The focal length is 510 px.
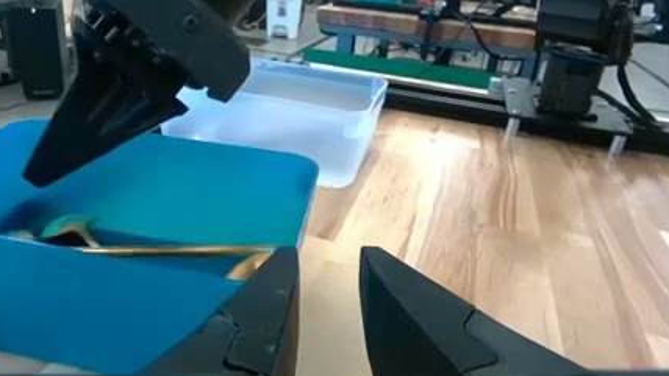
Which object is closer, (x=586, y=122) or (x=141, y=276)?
(x=141, y=276)

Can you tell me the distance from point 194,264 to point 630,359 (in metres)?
0.237

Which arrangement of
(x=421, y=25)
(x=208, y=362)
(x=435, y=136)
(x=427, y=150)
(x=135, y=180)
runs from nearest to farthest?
(x=208, y=362) < (x=135, y=180) < (x=427, y=150) < (x=435, y=136) < (x=421, y=25)

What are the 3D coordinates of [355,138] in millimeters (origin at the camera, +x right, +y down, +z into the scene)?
(15, -38, 393)

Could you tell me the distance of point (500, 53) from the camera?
1.583m

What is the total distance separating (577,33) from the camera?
547 mm

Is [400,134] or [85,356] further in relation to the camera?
[400,134]

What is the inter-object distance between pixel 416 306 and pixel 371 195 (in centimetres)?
33.1

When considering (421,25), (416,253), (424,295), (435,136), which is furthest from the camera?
(421,25)

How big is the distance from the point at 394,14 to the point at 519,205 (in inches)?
51.92

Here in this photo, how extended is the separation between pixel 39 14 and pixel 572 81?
3.269 metres

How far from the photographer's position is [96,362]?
0.683 ft

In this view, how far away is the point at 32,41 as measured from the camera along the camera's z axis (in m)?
2.964

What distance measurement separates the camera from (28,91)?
10.018ft

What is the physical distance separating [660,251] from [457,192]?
14.6 cm

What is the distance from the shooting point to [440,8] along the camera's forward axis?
1.643 meters

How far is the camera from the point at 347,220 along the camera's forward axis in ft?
1.201

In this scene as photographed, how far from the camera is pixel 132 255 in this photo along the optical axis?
0.932ft

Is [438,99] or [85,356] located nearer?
[85,356]

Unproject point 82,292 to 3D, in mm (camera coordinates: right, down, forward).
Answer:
(-98, 41, 189)

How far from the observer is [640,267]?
357mm

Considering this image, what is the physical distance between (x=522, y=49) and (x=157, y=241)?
58.81 inches

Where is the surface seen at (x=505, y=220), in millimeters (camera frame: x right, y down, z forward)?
(128, 25, 397)
